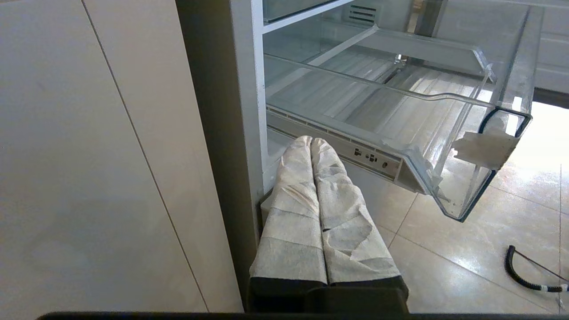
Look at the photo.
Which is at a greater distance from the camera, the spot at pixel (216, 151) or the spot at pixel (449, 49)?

the spot at pixel (449, 49)

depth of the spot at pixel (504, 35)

57.2 cm

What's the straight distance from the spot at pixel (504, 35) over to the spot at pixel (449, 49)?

9.9 cm

